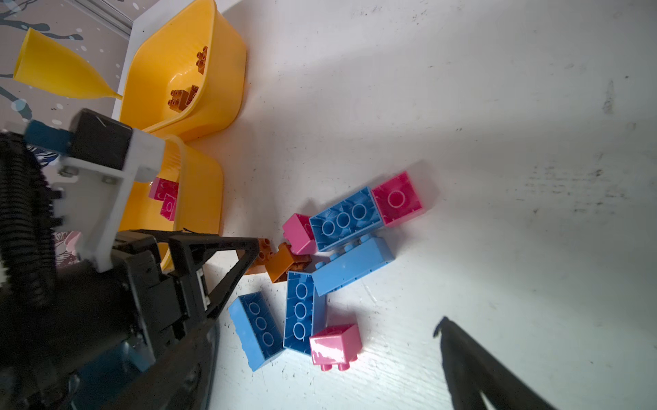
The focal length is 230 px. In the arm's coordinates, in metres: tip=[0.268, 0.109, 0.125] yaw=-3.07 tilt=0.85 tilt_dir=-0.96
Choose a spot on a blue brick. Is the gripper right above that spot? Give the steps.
Blue brick: at (256, 329)
Where the gripper would land: (397, 298)
Gap right in the picture ≈ -0.134 m
Gap up in the picture ≈ -0.035 m
Picture right, in the arm's axes = (cos(yaw), sin(yaw)) = (cos(-3.07), sin(-3.07)) = (-0.997, -0.072)
Picture up, in the arm's axes = (-sin(yaw), cos(yaw)) = (0.072, -0.997)
Move = gap right × picture right + gap up × picture up = -0.134 × (-0.997, -0.072) + (-0.035) × (0.072, -0.997) = (0.131, 0.045) m
Target = tip + move = (0.268, 0.109) + (0.131, 0.045) = (0.399, 0.154) m
Distance to move = √(0.131² + 0.045²) = 0.139 m
Lined up (within 0.02 m)? 0.139 ≥ 0.02, so no
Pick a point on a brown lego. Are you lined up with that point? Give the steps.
Brown lego: at (284, 261)
Where the gripper would land: (397, 298)
Gap right in the picture ≈ -0.094 m
Gap up in the picture ≈ 0.027 m
Picture right, in the arm's axes = (cos(yaw), sin(yaw)) = (cos(-3.07), sin(-3.07)) = (-0.997, -0.072)
Picture up, in the arm's axes = (-sin(yaw), cos(yaw)) = (0.072, -0.997)
Move = gap right × picture right + gap up × picture up = -0.094 × (-0.997, -0.072) + 0.027 × (0.072, -0.997) = (0.096, -0.020) m
Target = tip + move = (0.268, 0.109) + (0.096, -0.020) = (0.364, 0.089) m
Distance to move = √(0.096² + (-0.020)²) = 0.098 m
Lined up (within 0.02 m)? 0.098 ≥ 0.02, so no
